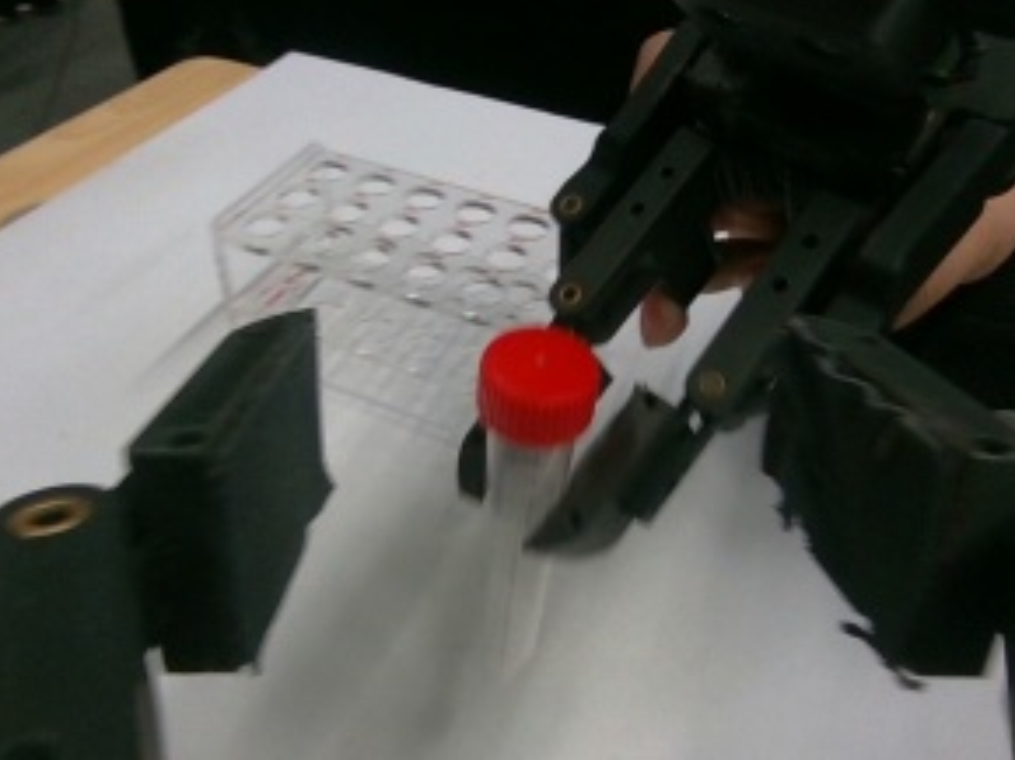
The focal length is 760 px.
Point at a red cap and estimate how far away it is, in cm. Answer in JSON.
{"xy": [540, 365], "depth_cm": 12.9}
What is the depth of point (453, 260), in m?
0.299
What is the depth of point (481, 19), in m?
1.020
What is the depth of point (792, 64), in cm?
15.4
